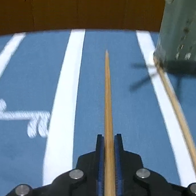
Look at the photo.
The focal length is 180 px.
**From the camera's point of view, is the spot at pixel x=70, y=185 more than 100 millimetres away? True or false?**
False.

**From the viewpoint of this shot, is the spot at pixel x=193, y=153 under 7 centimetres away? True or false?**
False.

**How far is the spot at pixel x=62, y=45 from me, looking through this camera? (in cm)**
30.8

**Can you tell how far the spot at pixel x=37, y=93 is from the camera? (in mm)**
227

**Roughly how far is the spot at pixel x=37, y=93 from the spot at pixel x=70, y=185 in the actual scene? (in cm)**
17.5

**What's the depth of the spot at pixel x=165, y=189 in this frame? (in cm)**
6.6

